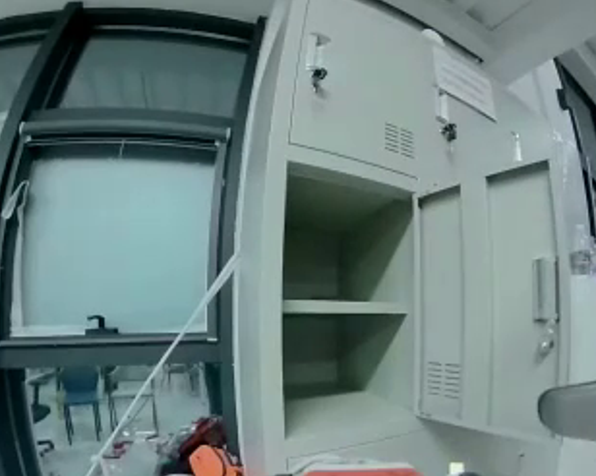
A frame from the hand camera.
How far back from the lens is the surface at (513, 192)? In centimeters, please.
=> Roughly 38 centimeters
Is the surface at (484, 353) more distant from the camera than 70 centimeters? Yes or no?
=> No
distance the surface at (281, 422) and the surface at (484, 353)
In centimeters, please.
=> Roughly 32 centimeters
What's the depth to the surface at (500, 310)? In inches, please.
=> Roughly 14 inches
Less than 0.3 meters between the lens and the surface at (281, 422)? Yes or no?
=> No
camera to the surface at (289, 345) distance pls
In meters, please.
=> Roughly 0.79 meters
